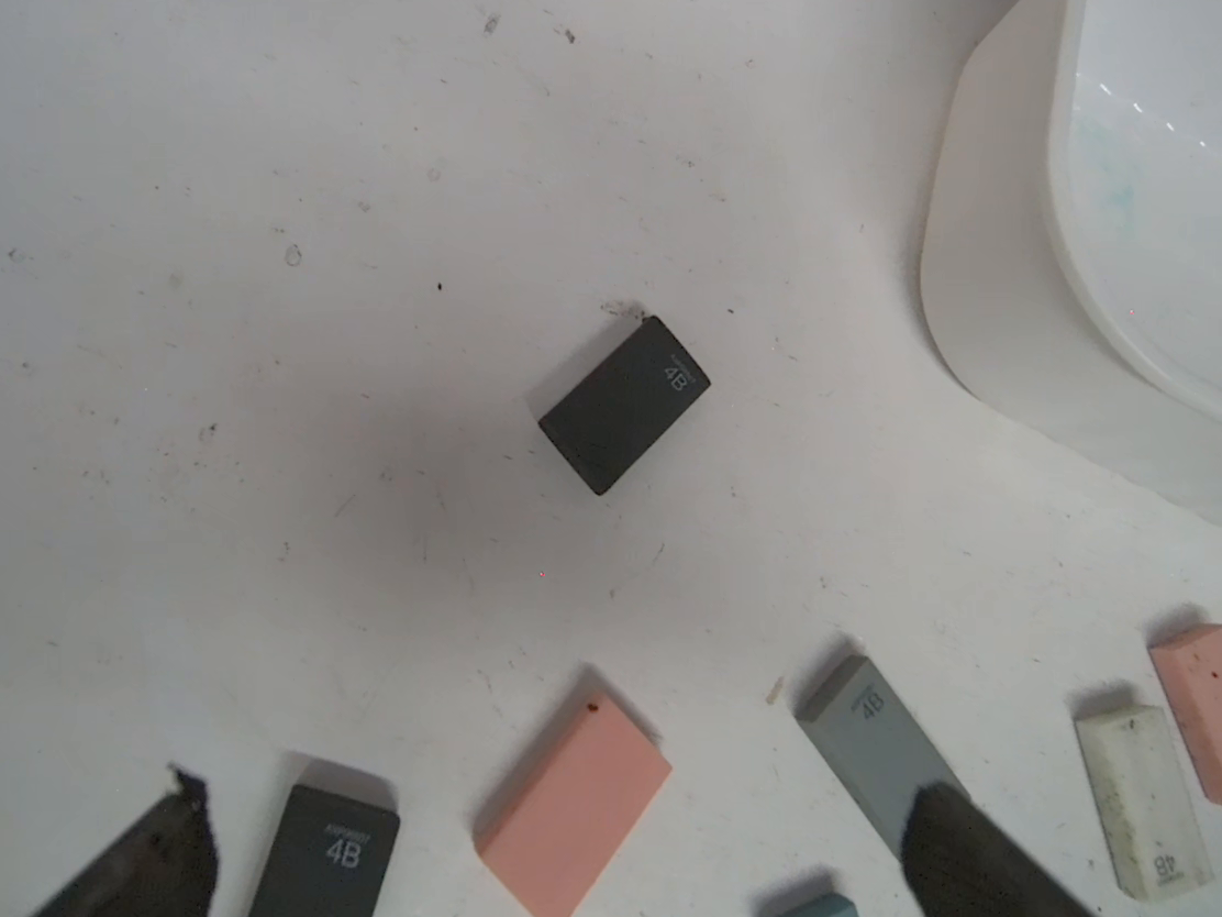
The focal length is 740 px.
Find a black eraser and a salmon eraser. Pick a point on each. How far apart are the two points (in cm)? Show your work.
Black eraser: at (615, 412), depth ≈ 19.9 cm
Salmon eraser: at (587, 793), depth ≈ 17.5 cm
Difference in the image plane ≈ 8.4 cm
Depth difference = 19.9 - 17.5 = 2.4 cm
Straight-line distance = √(difference in the image plane² + depth difference²) = √(8.4² + 2.4²) = 8.7 cm
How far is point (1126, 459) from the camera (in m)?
0.220
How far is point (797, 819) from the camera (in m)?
0.194
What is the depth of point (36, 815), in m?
0.157
